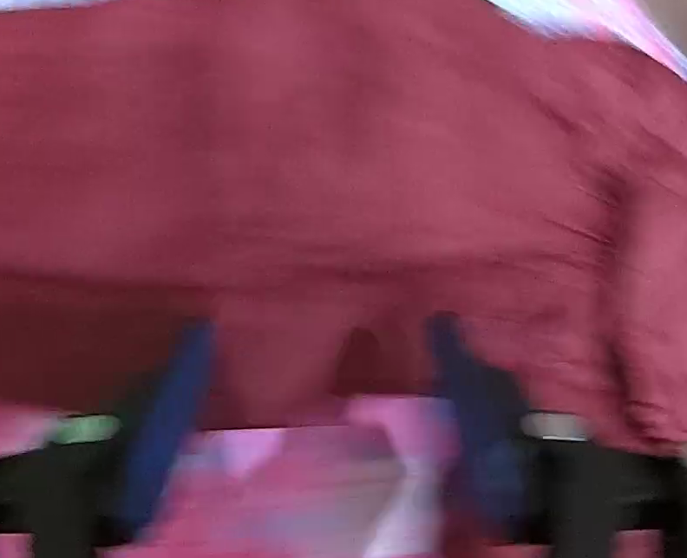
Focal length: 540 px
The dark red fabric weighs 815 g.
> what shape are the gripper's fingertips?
They're narrow and tapered, angled in toward each other at the top.
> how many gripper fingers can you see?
There are two gripper fingers in view.
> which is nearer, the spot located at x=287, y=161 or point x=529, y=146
spot located at x=287, y=161
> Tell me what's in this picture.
A blurry close-up of wrinkled dark red fabric over a pink and white patterned surface, with a black and blue gripper reaching in from the bottom.
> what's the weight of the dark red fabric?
The dark red fabric weighs 815 g.
